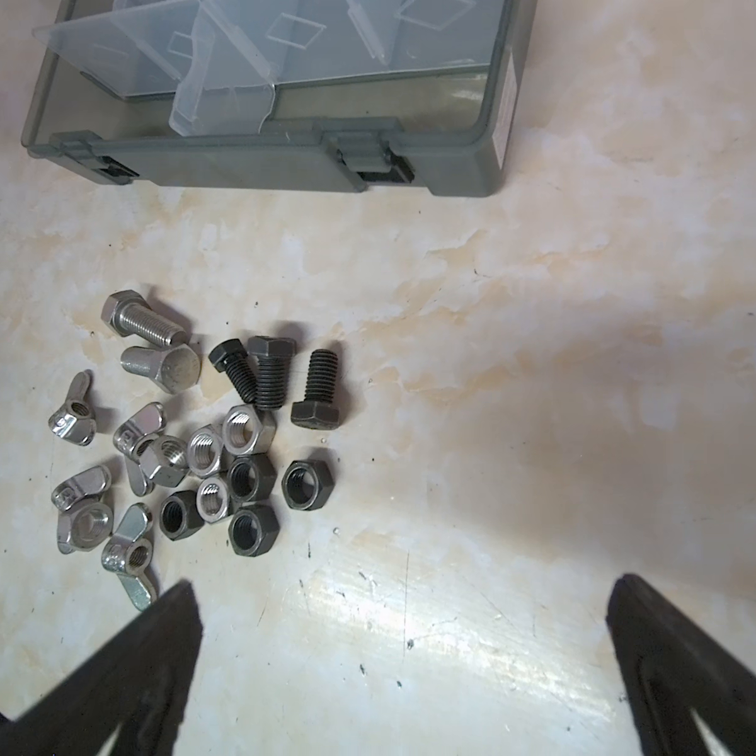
If you kept only the pixel columns with index below width / 2, would the silver nut @ (x=251, y=426) still be visible?
yes
Would nudging the camera leftward bring the silver nut @ (x=251, y=426) closer to the middle of the view?
yes
